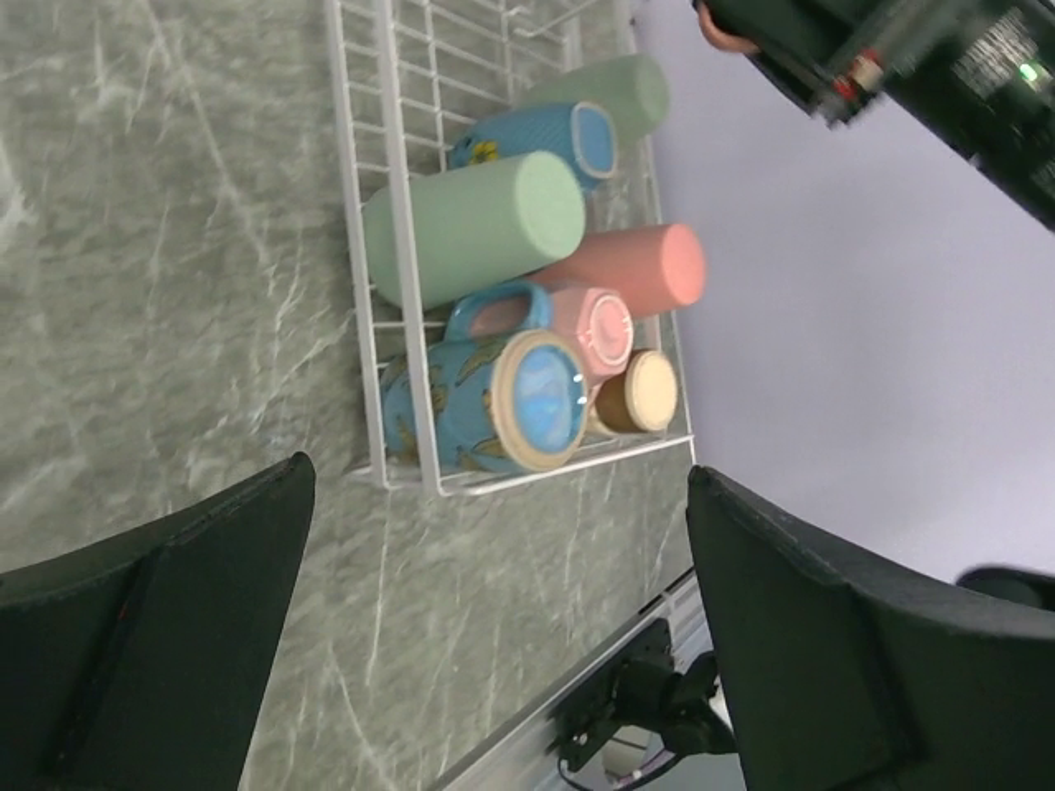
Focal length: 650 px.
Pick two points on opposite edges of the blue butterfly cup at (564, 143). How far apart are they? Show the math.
True span ~ 10.5 cm
Endpoints: (472, 127), (615, 152)
Span in pixels = sqrt((615 - 472)**2 + (152 - 127)**2) = 145 px
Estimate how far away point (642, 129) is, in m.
0.501
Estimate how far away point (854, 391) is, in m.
0.737
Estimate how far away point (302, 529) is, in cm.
14.3
